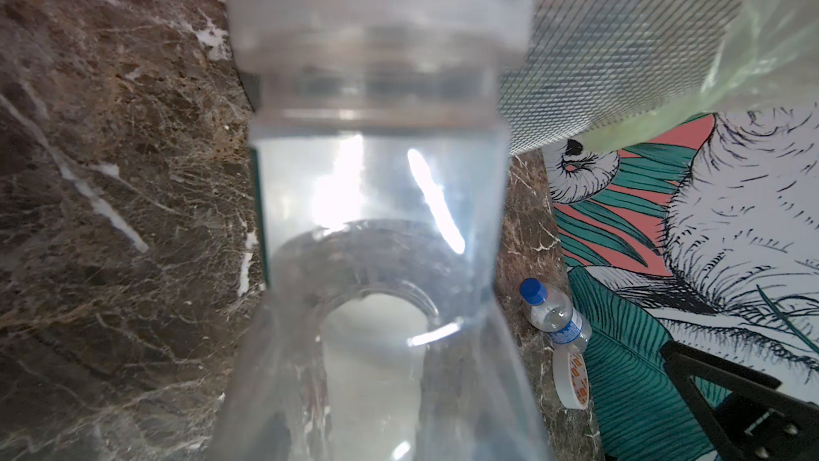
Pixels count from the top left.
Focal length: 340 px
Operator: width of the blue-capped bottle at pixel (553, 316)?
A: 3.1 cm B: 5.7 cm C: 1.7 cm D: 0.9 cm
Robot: B
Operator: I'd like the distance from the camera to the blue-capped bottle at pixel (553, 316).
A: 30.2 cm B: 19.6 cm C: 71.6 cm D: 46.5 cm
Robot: D
